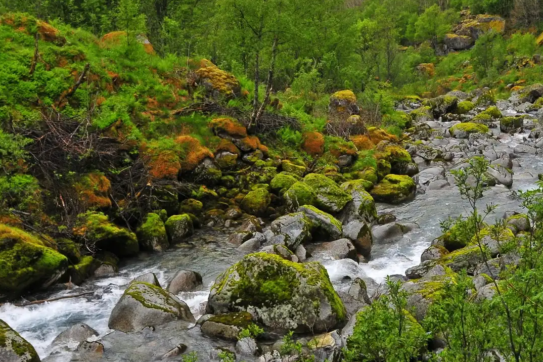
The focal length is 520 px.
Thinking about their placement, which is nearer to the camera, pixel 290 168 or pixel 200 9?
pixel 290 168

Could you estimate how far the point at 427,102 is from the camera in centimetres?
5332

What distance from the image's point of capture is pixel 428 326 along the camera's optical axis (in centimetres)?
512

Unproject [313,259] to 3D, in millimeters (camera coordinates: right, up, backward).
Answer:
(1330, -2422, -16178)

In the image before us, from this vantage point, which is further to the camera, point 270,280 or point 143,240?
point 143,240

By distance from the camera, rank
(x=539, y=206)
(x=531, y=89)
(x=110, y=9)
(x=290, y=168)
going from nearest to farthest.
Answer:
(x=539, y=206) < (x=290, y=168) < (x=110, y=9) < (x=531, y=89)

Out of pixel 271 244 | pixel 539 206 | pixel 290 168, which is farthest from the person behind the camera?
pixel 290 168

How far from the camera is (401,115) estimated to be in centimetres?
4101

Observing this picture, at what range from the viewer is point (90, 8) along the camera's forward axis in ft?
116

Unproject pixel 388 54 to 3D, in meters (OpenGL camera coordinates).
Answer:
(12.69, 13.70, -55.71)

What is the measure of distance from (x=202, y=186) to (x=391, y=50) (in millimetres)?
40216

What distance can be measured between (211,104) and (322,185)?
304 inches

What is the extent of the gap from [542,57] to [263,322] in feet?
204

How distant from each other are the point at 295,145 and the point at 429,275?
49.2ft

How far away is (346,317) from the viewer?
1211 centimetres

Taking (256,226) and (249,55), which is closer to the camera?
(256,226)

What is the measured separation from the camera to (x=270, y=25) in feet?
81.8

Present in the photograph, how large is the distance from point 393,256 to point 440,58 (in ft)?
223

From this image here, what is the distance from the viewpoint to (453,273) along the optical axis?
40.2 feet

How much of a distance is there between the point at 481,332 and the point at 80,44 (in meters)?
24.1

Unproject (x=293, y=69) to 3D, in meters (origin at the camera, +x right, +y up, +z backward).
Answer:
(1.77, 8.39, -39.64)

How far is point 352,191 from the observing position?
21277 mm

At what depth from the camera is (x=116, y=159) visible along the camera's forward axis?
20641 mm
